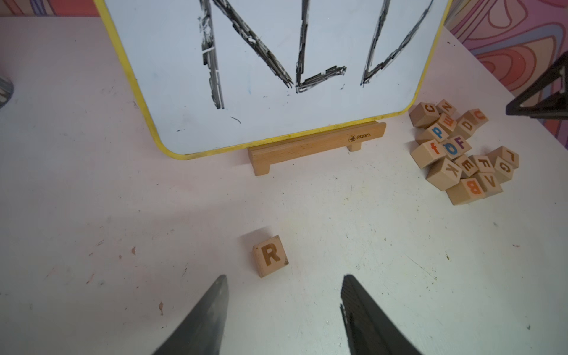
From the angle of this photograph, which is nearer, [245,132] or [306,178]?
[245,132]

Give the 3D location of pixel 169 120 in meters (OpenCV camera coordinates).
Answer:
(-0.105, -0.047, 0.182)

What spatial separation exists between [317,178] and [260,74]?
0.492 ft

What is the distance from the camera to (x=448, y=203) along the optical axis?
0.996ft

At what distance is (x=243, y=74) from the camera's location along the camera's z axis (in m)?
0.186

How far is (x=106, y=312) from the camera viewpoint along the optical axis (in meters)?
0.183

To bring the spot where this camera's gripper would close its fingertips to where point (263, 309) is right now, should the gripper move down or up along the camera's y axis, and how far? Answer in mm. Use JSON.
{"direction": "down", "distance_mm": 79}

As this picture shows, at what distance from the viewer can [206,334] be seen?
0.235ft

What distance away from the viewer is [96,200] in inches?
8.72

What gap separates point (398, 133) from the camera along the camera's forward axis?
13.89 inches

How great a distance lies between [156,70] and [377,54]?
0.229 meters

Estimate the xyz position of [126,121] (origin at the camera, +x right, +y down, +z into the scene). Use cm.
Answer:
(-21.5, -6.8, 27.0)

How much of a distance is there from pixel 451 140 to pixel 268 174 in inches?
12.08

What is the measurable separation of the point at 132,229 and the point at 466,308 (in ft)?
1.309

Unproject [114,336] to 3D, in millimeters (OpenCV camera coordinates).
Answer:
(-152, 135, 177)

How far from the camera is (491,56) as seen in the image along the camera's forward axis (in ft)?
1.770

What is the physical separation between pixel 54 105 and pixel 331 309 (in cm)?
42.1

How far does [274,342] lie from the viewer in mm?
194

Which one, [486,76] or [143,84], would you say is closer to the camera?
[143,84]

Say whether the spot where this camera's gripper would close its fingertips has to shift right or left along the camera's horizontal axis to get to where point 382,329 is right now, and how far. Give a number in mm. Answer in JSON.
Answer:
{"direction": "right", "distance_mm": 31}

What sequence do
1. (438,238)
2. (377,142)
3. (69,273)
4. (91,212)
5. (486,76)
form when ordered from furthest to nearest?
(486,76)
(377,142)
(438,238)
(91,212)
(69,273)

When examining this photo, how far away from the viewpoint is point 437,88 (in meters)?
0.432

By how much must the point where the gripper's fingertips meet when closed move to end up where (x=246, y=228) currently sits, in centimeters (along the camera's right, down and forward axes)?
(-4.6, 0.9, 14.2)

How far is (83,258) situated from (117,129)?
0.151 meters

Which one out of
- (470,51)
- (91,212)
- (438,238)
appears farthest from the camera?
(470,51)

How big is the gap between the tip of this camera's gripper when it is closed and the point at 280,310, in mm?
138

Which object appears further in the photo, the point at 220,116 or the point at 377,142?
the point at 377,142
